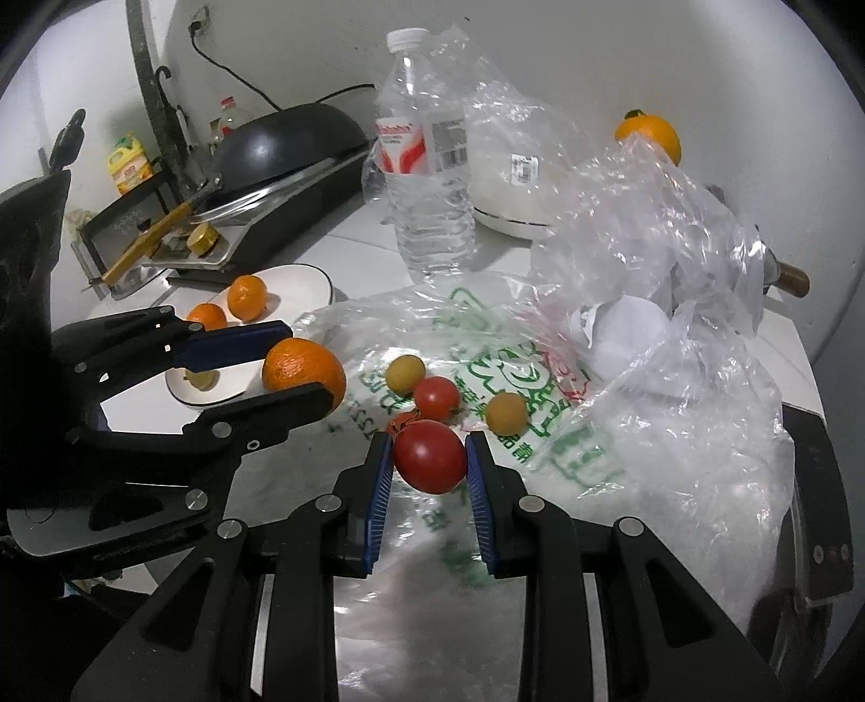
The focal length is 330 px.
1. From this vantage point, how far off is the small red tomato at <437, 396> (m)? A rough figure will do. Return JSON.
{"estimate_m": 0.19}
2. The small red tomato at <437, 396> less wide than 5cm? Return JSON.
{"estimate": true}
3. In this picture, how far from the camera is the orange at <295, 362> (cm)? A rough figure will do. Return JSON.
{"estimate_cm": 13}
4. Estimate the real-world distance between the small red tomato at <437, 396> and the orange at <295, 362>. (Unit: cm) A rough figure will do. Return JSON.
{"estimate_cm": 9}
